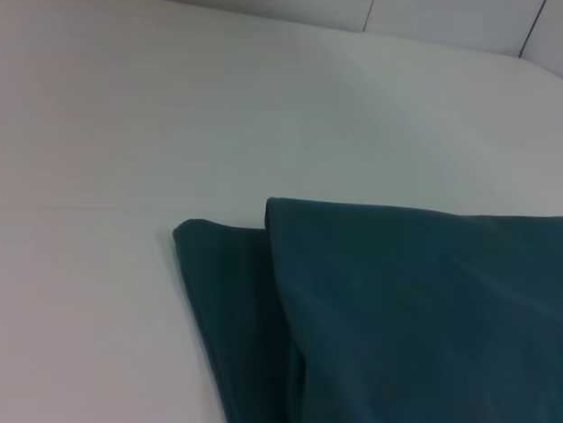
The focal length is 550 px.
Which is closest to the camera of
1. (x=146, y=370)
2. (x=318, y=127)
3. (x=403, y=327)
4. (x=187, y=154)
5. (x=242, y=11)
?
(x=146, y=370)

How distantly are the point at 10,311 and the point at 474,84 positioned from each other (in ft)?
2.552

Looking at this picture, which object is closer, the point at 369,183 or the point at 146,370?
the point at 146,370

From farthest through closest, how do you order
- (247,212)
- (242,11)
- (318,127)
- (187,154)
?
(242,11) > (318,127) > (187,154) > (247,212)

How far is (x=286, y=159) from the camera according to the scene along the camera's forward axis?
0.471m

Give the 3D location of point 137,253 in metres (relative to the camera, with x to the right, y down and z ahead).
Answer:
(-0.084, 0.024, 0.319)

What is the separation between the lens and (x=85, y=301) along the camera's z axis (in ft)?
0.910

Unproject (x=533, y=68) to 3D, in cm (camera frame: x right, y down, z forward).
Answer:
(48.8, -27.7, 107.9)

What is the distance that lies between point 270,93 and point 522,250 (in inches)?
12.25

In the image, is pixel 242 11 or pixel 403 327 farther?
pixel 242 11

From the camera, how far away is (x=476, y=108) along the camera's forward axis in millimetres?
750

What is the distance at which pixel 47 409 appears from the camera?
0.730ft

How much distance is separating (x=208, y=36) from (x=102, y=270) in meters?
0.504

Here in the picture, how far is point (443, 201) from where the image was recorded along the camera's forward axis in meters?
0.476

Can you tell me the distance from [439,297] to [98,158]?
0.254 meters

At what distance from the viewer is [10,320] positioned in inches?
10.05

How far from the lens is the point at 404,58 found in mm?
895

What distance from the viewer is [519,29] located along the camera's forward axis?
1.121 metres

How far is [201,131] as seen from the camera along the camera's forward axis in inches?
18.80

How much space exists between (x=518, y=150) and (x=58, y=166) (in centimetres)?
50.1

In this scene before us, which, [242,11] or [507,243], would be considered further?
[242,11]

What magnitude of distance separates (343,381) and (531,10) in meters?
1.075

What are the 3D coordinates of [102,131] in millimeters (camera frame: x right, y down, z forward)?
(-142, -63, 435)
